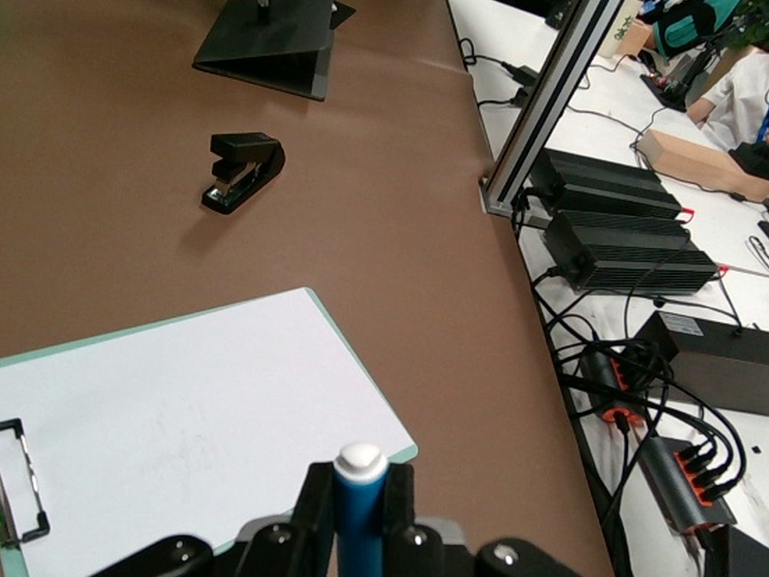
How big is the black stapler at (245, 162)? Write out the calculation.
Real size: about 8.5 cm
Edges: (239, 205), (250, 133)
Size in pixels = sqrt((250 - 239)^2 + (205 - 133)^2) = 73 px
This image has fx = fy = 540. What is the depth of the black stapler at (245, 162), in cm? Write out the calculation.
Depth = focal length * real size / size in pixels = 540 * 8.5 / 73 = 62.9 cm
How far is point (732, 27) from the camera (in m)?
1.975
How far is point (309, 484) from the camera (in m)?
0.145
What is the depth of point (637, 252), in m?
0.770
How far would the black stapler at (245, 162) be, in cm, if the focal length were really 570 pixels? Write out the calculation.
Depth = focal length * real size / size in pixels = 570 * 8.5 / 73 = 66.4 cm
